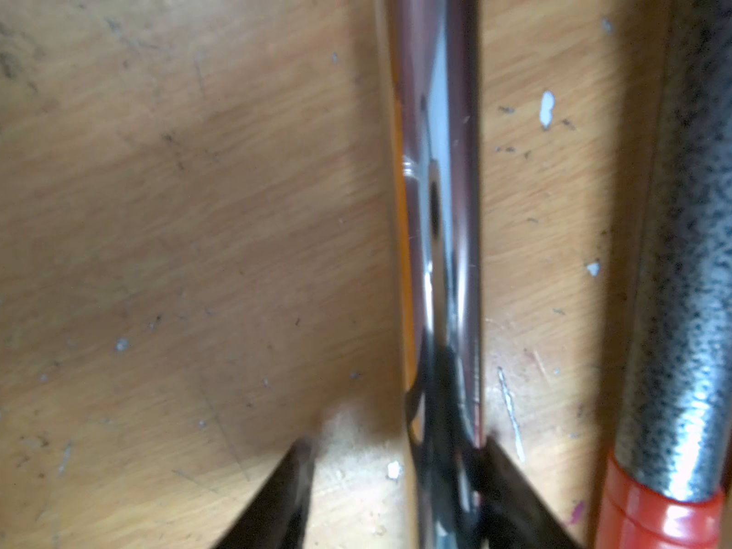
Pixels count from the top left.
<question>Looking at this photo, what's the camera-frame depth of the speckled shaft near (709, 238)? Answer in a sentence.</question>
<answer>It's about 6.2 centimeters away.</answer>
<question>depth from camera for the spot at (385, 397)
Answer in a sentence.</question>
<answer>That's 8.9 centimeters.</answer>
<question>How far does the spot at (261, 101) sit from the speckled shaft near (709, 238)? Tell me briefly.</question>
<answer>Just about 10.7 centimeters.</answer>
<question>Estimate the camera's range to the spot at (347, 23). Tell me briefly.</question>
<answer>Roughly 7.3 centimeters from the viewpoint.</answer>
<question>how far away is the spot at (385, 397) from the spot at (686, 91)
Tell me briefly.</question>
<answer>About 9.9 centimeters.</answer>
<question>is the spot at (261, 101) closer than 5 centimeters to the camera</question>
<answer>no</answer>
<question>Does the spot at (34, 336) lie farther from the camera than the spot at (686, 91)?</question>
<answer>yes</answer>
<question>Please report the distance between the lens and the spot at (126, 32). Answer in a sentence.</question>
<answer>The depth is 7.6 centimeters.</answer>
